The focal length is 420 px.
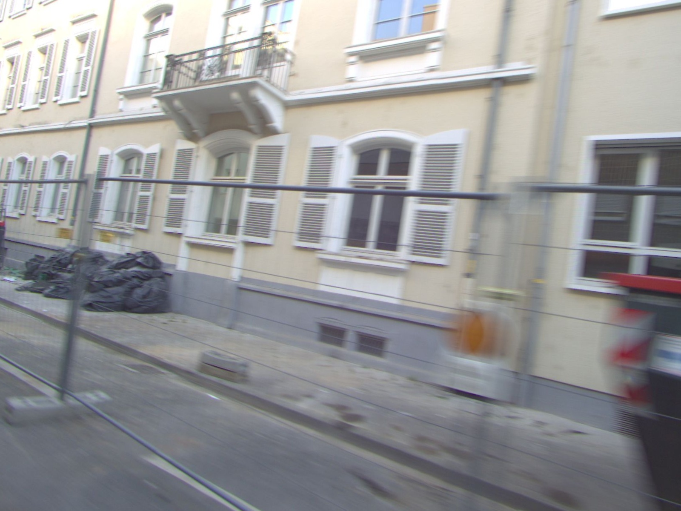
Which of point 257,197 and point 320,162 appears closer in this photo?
point 320,162

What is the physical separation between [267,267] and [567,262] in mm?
5629

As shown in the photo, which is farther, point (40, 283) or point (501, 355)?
point (40, 283)

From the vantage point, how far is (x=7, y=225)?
1627cm

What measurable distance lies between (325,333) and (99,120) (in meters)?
10.1

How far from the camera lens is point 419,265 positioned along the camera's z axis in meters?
6.99

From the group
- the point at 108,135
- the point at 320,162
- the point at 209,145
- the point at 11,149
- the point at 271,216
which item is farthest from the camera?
the point at 11,149

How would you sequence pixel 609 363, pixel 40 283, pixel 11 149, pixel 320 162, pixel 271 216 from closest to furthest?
1. pixel 609 363
2. pixel 320 162
3. pixel 271 216
4. pixel 40 283
5. pixel 11 149

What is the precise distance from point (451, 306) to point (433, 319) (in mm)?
346

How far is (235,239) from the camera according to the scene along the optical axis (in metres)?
9.85

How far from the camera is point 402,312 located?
22.9ft

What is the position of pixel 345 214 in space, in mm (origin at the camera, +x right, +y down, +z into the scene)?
(108, -752, 8164)

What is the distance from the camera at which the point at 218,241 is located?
31.3ft

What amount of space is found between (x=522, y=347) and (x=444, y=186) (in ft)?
8.95

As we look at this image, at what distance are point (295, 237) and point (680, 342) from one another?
6.81 m

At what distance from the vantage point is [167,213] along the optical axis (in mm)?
10806

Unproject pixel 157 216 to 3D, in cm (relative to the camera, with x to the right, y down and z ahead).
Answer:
(-467, -95, 1112)

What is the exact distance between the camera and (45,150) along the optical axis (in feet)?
50.3

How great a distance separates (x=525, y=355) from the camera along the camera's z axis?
599 centimetres

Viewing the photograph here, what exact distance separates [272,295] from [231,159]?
410 centimetres

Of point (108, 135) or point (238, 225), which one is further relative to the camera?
point (108, 135)

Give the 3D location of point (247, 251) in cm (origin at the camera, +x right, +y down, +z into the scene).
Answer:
(-198, -8, 918)

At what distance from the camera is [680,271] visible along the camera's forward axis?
11863mm
